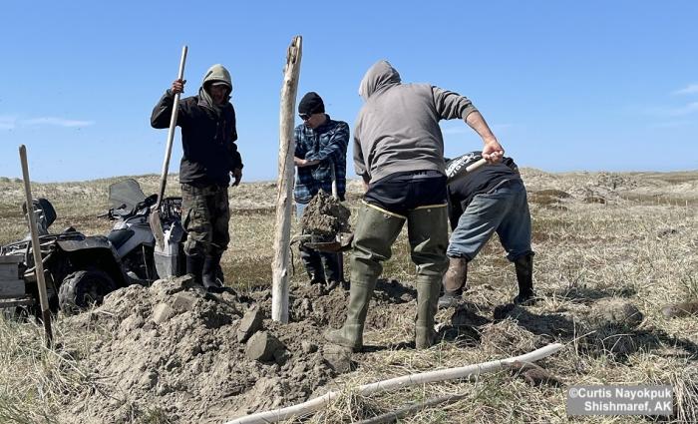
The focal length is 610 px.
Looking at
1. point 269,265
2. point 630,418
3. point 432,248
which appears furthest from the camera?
point 269,265

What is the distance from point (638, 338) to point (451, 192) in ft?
6.69

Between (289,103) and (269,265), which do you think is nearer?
(289,103)

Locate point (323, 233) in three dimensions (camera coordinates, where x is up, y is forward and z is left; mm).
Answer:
(-205, 5688, 238)

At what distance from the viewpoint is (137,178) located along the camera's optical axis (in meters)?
43.2

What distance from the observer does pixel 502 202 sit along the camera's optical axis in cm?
548

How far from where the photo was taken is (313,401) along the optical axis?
3.44m

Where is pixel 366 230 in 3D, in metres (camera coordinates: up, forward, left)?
(-0.13, 4.19, -0.12)

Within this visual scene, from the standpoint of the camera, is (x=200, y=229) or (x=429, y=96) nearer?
(x=429, y=96)

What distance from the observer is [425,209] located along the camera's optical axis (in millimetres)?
4148

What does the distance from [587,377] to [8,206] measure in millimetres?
29754

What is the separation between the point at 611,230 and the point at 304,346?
10.8 metres

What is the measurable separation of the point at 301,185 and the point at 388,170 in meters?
2.29

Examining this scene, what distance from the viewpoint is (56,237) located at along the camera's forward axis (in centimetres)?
602

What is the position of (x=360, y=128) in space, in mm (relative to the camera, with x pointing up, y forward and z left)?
(618, 4488, -85)

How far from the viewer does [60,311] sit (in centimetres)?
533

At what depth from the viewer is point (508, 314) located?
5121mm

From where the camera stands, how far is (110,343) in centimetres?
452

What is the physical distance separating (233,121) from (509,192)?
2.80m

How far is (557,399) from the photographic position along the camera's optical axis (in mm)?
3760

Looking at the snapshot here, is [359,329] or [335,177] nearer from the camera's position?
[359,329]

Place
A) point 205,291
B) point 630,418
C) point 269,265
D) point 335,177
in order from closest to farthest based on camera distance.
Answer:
point 630,418, point 205,291, point 335,177, point 269,265

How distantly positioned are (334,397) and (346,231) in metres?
2.48
